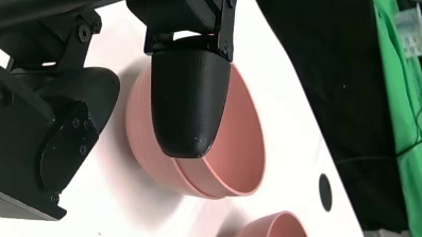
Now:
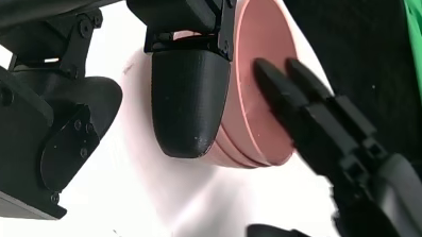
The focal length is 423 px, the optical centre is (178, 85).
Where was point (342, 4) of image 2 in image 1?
[316, 7]
